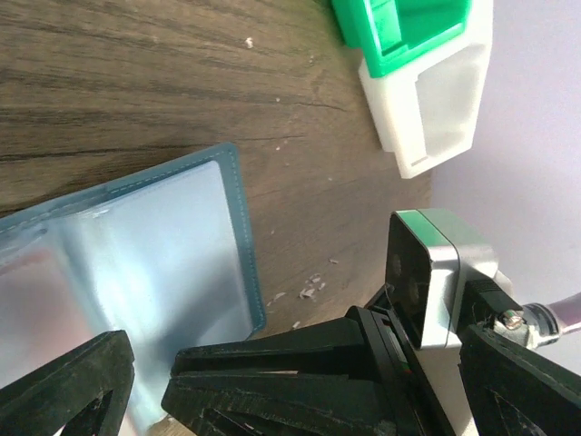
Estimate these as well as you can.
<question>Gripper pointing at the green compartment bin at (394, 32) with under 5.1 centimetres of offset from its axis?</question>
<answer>No</answer>
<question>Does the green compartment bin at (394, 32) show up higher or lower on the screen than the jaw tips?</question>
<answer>Higher</answer>
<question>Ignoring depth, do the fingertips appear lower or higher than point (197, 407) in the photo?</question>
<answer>Higher</answer>
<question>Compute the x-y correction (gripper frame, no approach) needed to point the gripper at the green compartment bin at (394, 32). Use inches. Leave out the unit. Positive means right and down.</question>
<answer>[2.5, -3.4]</answer>
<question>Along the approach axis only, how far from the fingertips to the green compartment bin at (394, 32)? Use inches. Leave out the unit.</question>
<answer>7.4</answer>
